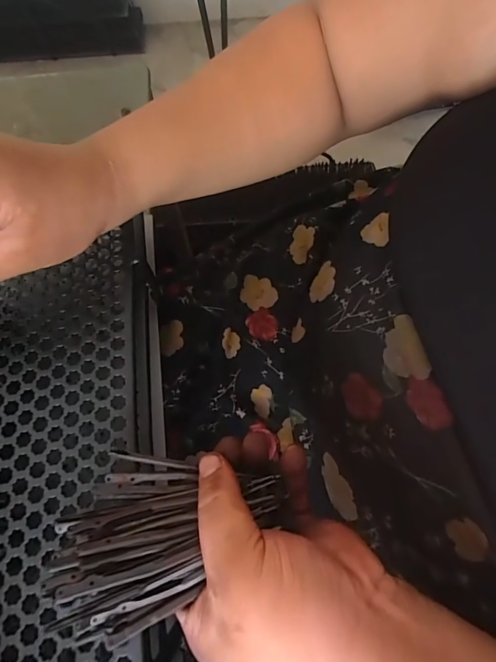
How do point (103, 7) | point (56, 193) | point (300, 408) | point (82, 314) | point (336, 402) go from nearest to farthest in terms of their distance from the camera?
point (56, 193), point (82, 314), point (336, 402), point (300, 408), point (103, 7)

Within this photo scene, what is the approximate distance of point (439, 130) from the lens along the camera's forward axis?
25.5 cm

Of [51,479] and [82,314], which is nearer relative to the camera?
[51,479]

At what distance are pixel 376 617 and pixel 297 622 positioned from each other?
0.120ft

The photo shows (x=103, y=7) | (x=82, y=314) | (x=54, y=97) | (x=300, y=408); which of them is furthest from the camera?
(x=103, y=7)

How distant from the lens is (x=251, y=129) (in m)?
0.260

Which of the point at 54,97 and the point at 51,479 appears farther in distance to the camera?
the point at 54,97

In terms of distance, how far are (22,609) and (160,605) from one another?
0.077m

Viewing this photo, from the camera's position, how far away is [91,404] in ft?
0.790

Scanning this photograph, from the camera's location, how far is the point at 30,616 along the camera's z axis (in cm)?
21.5

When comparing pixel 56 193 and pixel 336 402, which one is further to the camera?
pixel 336 402

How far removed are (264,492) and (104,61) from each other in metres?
1.347

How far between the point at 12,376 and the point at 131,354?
7.2 centimetres

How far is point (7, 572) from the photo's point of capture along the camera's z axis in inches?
8.64

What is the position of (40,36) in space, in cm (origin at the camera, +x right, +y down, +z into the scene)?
(-62.8, -89.2, 107.2)

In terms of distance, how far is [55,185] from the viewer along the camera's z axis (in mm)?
190

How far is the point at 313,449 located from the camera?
1.076ft

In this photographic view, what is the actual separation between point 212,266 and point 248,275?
0.042 metres

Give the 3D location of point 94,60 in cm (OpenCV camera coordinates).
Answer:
(-47.2, -83.5, 109.8)

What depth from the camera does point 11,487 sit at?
0.229 metres

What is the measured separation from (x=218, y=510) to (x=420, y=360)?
14.1 centimetres

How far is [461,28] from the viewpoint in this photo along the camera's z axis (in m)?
0.186

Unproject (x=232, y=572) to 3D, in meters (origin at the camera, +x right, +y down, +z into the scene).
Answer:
(-0.007, 0.099, 0.183)
